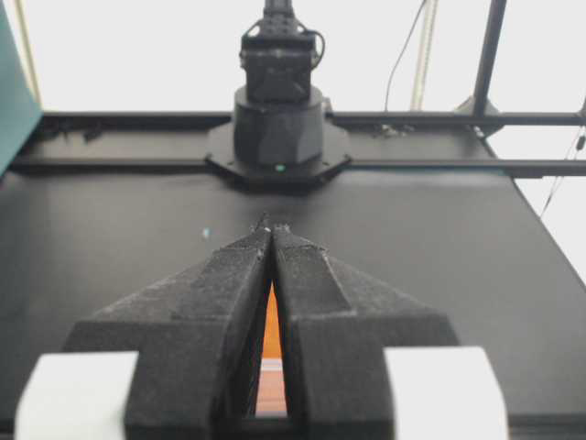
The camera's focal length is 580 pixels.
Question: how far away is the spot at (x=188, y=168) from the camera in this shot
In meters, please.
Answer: approx. 0.720 meters

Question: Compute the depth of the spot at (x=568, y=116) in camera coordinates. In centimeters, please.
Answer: approx. 87.8 centimeters

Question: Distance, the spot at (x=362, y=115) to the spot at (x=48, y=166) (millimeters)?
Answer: approx. 438 millimeters

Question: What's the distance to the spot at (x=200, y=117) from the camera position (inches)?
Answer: approx. 33.4 inches

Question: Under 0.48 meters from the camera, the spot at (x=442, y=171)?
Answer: no

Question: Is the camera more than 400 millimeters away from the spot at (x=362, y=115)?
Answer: yes

